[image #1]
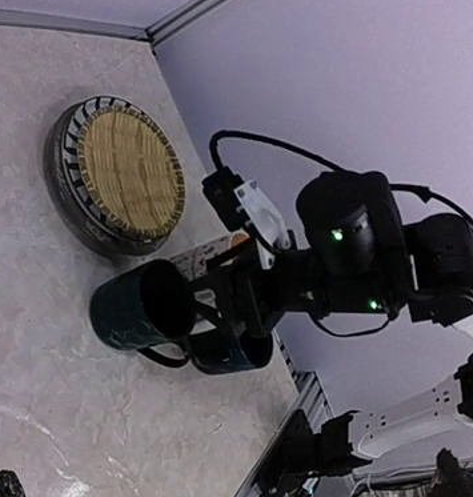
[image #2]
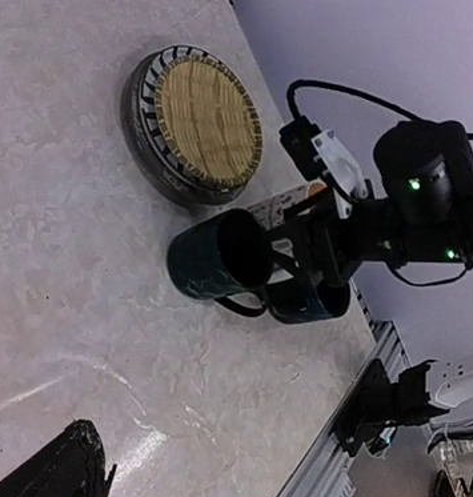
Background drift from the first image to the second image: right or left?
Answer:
Right
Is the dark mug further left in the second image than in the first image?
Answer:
No
